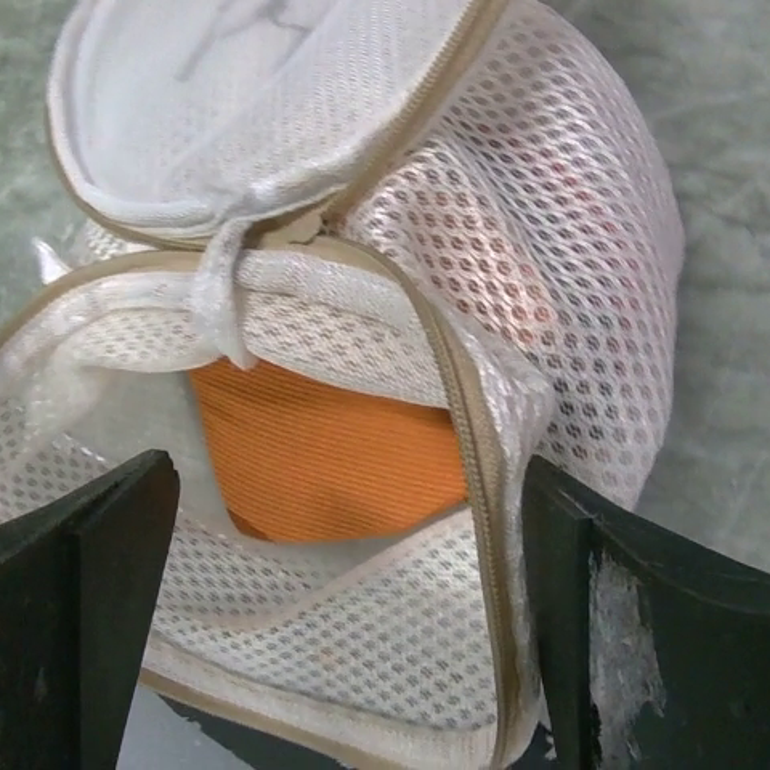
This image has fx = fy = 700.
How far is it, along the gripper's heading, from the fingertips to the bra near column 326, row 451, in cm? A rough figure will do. Along the tool axis, the bra near column 326, row 451 sits beyond the tool tip by 3 cm.
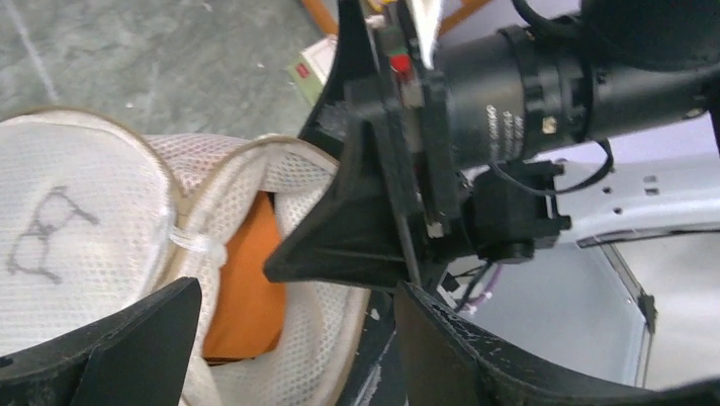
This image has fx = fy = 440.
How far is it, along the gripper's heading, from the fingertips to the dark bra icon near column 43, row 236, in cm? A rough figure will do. Along the tool axis, the dark bra icon near column 43, row 236 sits beyond the tool tip by 6 cm.
